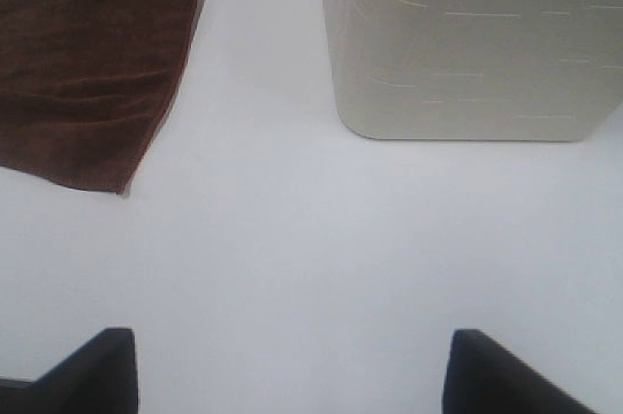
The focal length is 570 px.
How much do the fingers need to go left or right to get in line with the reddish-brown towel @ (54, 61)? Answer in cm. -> From here, 18.3 centimeters to the left.
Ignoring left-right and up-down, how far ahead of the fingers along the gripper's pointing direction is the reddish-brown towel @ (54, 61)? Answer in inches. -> 15.2 inches forward.
